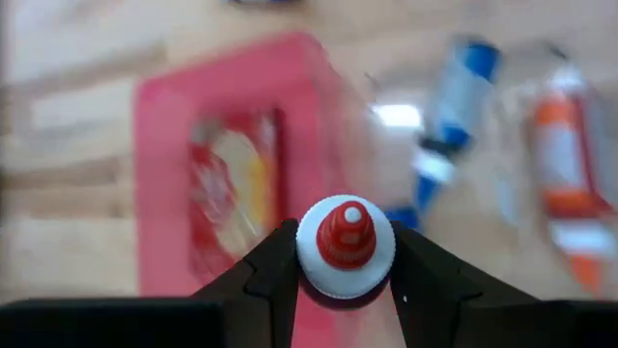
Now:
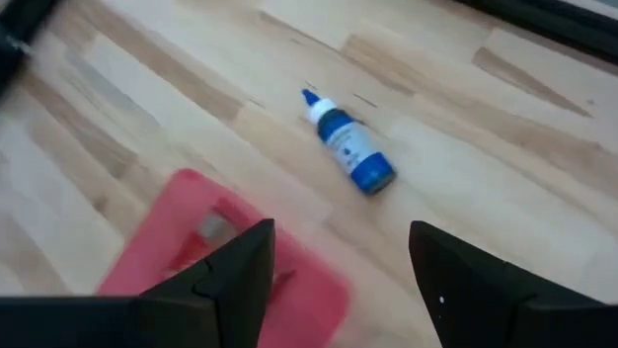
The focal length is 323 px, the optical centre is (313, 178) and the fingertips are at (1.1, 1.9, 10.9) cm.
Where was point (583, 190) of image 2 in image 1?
out of view
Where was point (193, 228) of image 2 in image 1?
[188, 143]
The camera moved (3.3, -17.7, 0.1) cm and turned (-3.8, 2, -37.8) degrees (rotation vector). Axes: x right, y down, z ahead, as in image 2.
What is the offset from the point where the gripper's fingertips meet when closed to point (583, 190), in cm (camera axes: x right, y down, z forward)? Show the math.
Match in image 1: out of view, so can't triangulate
Estimated depth ≈ 25.1 cm
Right of the camera ≈ 21.3 cm
Down from the camera ≈ 0.9 cm
Offset = (right, down, depth) - fingertips = (21.3, 0.9, 25.1) - (1.1, 1.9, 10.9) = (20.2, -1.0, 14.2) cm
Between the fingers? no
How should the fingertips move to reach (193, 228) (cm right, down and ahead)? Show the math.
Match in image 1: (188, 143)
Lens distortion: small
Without the rotation = (188, 143) rotated by (3.8, -2, 37.8) degrees = (230, 47)
Shift in y = 47 - 228 = -181 px
Pixels from centre = 47 - 178 = -131 px
Depth = (focal length · move down - pixels from centre · move ahead) / shift = (323 · (-17.7) - (-131) · 0.1) / (-181) = (-5717.1 - (-13.1)) / (-181) = -5704 / (-181) = 31.5 cm
Right of the camera = (x - centre x) · depth / focal length = (193 - 313) · 31.5 / 323 = -11.7 cm
Down from the camera = (y - centre y) · depth / focal length = (228 - 178) · 31.5 / 323 = 4.9 cm
Offset = (right, down, depth) - fingertips = (-11.7, 4.9, 31.5) - (1.1, 1.9, 10.9) = (-12.8, 3.0, 20.6) cm
Between the fingers? no
